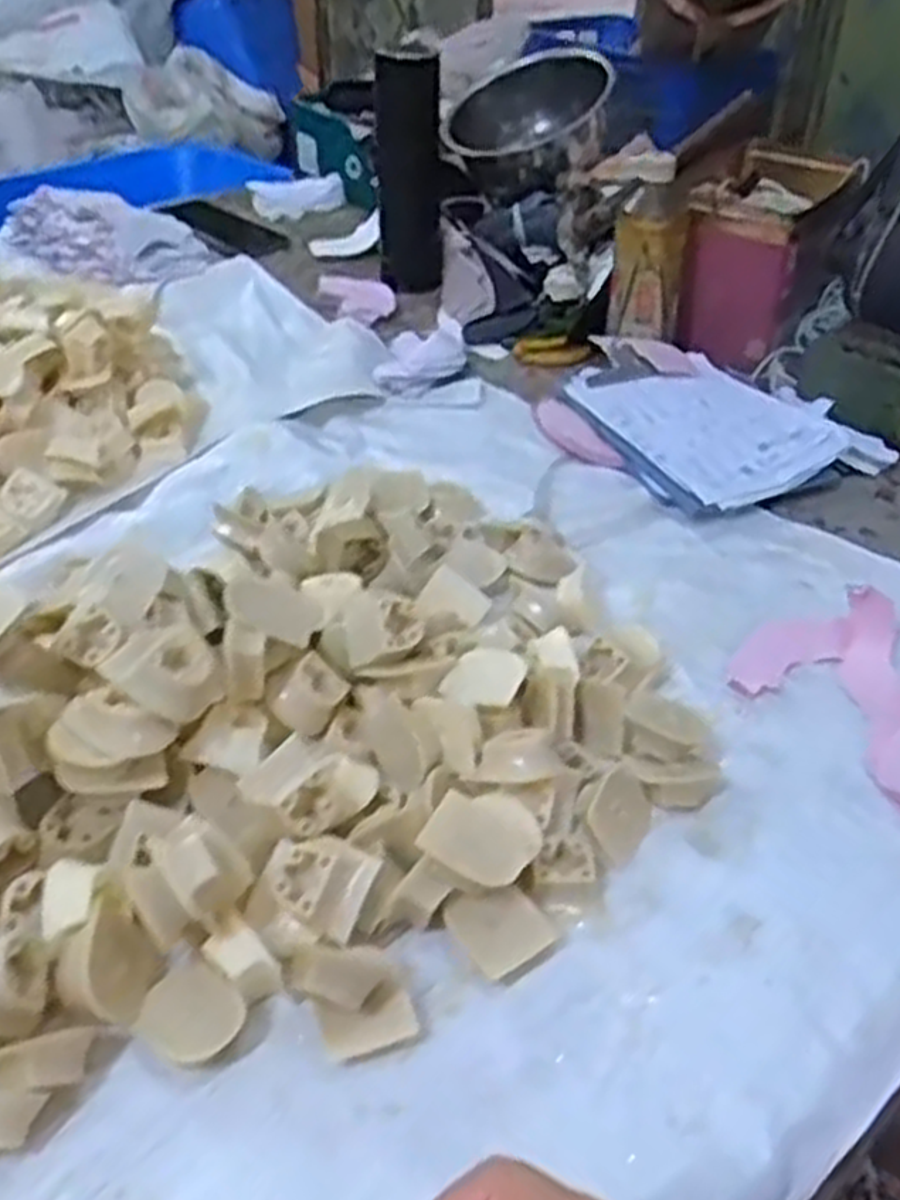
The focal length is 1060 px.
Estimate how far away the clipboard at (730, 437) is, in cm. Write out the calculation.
Opposite edges: (586, 371), (873, 473)
Real span: about 25.7 cm
Span in pixels = sqrt((873 - 586)^2 + (473 - 371)^2) = 305 px
Distance = focal length * real span / span in pixels = 1060 * 25.7 / 305 = 89.3 cm
